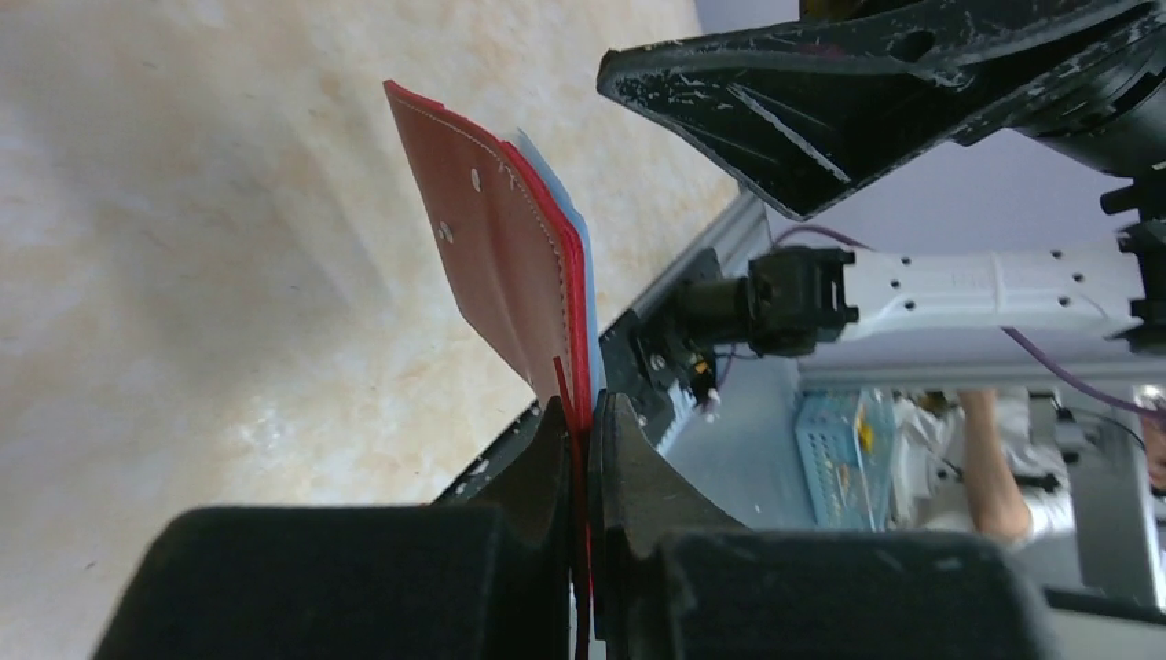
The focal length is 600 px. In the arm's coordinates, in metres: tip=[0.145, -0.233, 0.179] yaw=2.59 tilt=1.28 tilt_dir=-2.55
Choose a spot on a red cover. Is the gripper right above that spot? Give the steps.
Red cover: at (508, 239)
Where the gripper would land: (263, 421)
Gap right in the picture ≈ -0.020 m, after correcting for the viewing angle (in raw pixels, the point is right of the landing spot)
Gap up in the picture ≈ 0.040 m
Picture right, in the arm's axes = (cos(yaw), sin(yaw)) = (cos(2.59), sin(2.59)) = (-0.852, 0.524)
Picture up, in the arm's axes = (-sin(yaw), cos(yaw)) = (-0.524, -0.852)
Move = gap right × picture right + gap up × picture up = -0.020 × (-0.852, 0.524) + 0.040 × (-0.524, -0.852) = (-0.004, -0.045) m
Target = tip + move = (0.145, -0.233) + (-0.004, -0.045) = (0.141, -0.278) m
Distance to move = √((-0.004)² + (-0.045)²) = 0.045 m
Lined up (within 0.02 m)? 0.045 ≥ 0.02, so no
